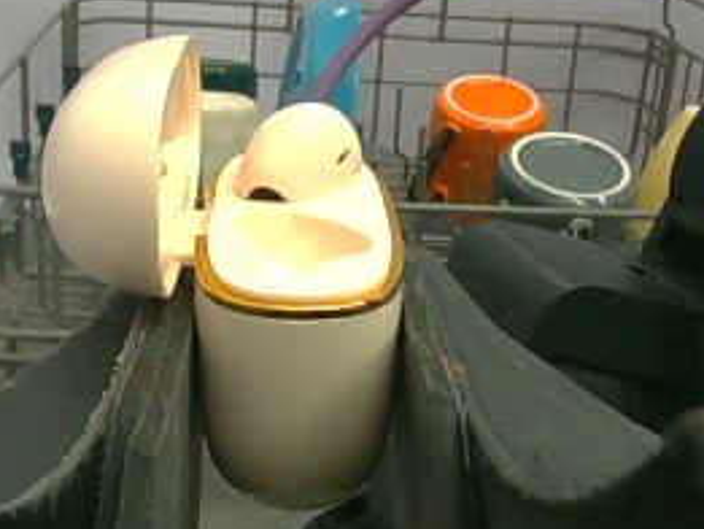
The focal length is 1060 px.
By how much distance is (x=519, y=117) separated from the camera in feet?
2.454

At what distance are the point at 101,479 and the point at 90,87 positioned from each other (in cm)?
4.5

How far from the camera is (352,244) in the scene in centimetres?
11.3

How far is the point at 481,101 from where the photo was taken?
77.5cm

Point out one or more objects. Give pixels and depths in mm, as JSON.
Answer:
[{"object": "charging case", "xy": [298, 352], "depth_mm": 109}]

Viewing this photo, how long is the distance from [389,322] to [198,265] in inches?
0.83

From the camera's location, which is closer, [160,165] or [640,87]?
[160,165]

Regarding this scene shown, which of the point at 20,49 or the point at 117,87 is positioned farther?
the point at 20,49

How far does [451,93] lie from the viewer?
770mm

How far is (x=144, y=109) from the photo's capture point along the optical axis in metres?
0.103

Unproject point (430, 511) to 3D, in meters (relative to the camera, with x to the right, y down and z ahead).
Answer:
(0.007, 0.021, 0.095)

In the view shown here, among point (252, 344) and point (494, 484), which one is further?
point (252, 344)

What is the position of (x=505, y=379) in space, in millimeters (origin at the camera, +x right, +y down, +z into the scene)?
(14, 10, 97)

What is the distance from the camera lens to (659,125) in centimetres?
85.7

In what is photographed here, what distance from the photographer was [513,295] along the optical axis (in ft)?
0.699

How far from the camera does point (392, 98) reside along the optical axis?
1.027m

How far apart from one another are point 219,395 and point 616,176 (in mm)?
534

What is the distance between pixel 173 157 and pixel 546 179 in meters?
0.507
